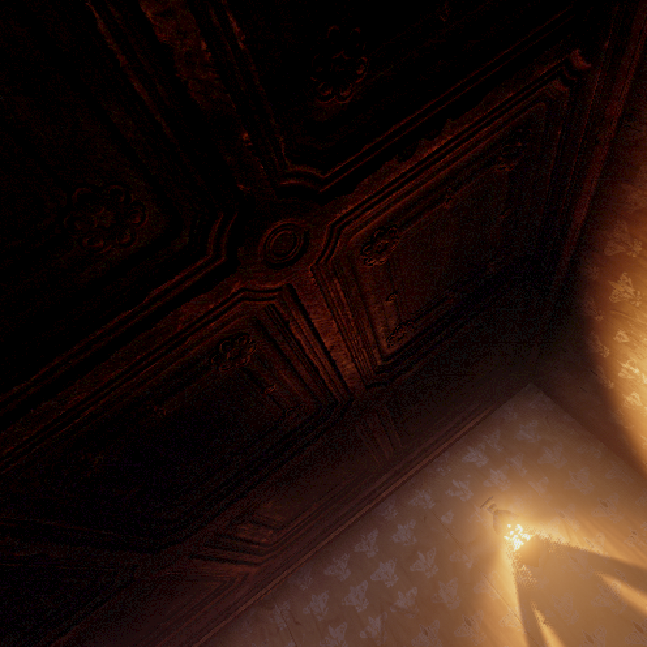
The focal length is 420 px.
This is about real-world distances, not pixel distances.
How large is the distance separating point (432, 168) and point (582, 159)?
1.24 meters

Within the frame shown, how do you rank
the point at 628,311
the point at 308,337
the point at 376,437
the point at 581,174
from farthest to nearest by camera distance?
the point at 376,437 → the point at 628,311 → the point at 581,174 → the point at 308,337

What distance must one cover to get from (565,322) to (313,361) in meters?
2.62

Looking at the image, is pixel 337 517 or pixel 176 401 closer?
pixel 176 401

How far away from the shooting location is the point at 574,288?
3.42 metres

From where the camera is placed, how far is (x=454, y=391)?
435cm

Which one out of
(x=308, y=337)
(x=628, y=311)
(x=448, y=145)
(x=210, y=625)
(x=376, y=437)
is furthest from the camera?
(x=210, y=625)

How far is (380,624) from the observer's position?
4232mm

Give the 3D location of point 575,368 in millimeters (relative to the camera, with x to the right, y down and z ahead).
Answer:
(2470, 447, 4107)

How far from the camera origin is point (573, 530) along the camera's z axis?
422 cm

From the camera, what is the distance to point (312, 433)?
3096 millimetres

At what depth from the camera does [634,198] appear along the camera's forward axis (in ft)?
8.19

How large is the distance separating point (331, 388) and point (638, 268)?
2173mm

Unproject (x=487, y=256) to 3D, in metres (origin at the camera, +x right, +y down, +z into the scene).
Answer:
(1.10, -0.45, 2.84)

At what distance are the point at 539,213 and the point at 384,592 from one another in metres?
3.98

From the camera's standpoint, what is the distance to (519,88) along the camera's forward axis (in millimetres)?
1961

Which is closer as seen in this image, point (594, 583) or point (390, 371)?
point (390, 371)

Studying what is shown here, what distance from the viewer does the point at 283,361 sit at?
7.57 feet

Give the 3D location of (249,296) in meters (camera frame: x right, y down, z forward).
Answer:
(-0.33, -0.12, 1.85)

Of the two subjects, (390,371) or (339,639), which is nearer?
(390,371)

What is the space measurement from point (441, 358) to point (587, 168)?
1698mm

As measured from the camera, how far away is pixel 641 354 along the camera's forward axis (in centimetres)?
324

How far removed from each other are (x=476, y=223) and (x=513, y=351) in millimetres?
2555
